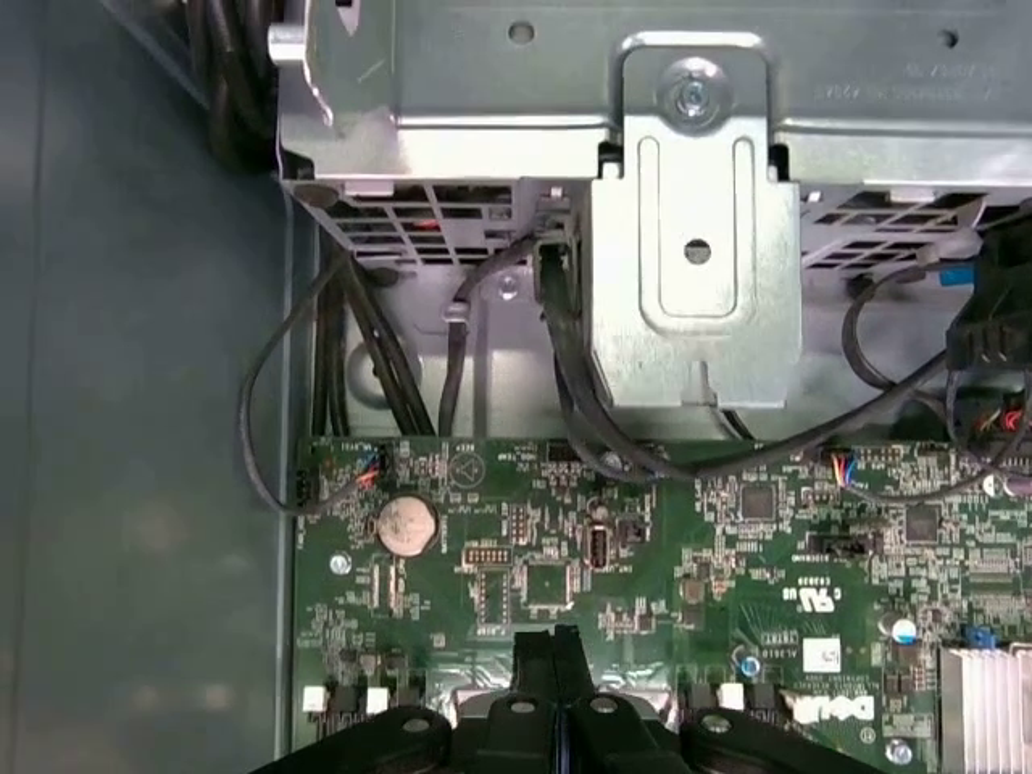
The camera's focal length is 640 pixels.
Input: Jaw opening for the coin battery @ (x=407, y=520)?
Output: about 20 millimeters
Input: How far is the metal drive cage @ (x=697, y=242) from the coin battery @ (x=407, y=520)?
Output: about 131 millimeters
